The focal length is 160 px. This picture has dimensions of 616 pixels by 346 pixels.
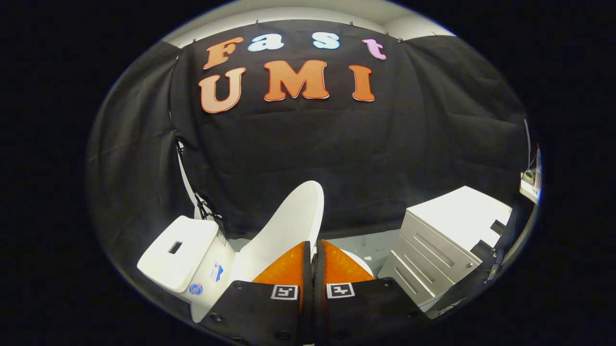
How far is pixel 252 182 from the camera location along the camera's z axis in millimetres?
1105

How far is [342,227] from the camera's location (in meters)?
1.40

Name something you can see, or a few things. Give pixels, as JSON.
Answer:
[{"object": "white toilet lid", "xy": [291, 228]}, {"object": "white tank", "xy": [175, 252]}, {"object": "grey-white drawer cabinet", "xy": [435, 247]}]

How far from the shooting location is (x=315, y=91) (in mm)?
849

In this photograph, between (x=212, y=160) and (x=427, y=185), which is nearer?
(x=212, y=160)

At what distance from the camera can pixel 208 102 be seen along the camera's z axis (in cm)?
77.5

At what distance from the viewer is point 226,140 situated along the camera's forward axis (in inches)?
36.94

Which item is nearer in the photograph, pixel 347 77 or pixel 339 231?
pixel 347 77

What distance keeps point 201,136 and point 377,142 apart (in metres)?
1.31

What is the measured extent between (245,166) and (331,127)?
0.68 metres

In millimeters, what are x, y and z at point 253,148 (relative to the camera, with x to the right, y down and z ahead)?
(-400, -210, 985)

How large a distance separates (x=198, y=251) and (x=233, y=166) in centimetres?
81.4

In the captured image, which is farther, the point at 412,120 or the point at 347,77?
the point at 412,120

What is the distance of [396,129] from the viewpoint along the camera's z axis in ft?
3.35

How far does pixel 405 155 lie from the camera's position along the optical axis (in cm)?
111.9

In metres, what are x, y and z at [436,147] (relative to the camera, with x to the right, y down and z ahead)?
(1.160, -0.300, 1.071)

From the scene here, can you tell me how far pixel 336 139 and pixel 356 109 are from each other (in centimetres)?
28.5

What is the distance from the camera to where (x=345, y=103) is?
0.91 m
